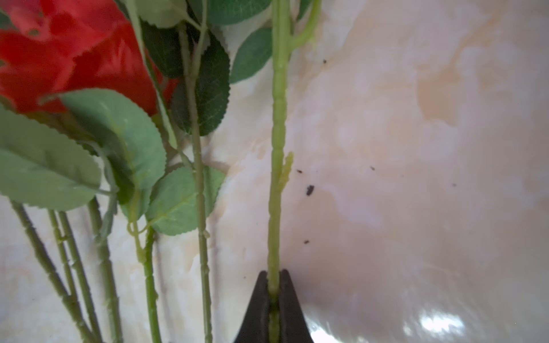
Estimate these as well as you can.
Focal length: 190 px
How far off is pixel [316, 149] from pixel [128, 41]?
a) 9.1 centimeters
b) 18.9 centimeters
a
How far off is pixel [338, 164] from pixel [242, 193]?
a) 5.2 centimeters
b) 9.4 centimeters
a
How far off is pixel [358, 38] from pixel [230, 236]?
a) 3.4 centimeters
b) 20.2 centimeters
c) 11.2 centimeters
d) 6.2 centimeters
c
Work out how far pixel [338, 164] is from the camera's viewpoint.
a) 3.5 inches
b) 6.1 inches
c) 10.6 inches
a
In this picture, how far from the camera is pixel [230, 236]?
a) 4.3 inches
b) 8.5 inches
a
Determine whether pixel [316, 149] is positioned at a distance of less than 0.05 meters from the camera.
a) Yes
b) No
b
